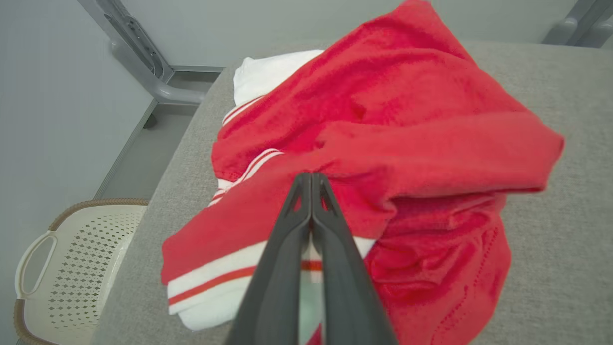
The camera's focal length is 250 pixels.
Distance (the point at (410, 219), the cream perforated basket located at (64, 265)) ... 651mm
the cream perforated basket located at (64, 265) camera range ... 456mm
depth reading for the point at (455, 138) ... 116mm
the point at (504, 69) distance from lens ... 201mm
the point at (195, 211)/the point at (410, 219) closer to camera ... The point at (410, 219)
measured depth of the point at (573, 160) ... 153mm
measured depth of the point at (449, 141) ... 116mm
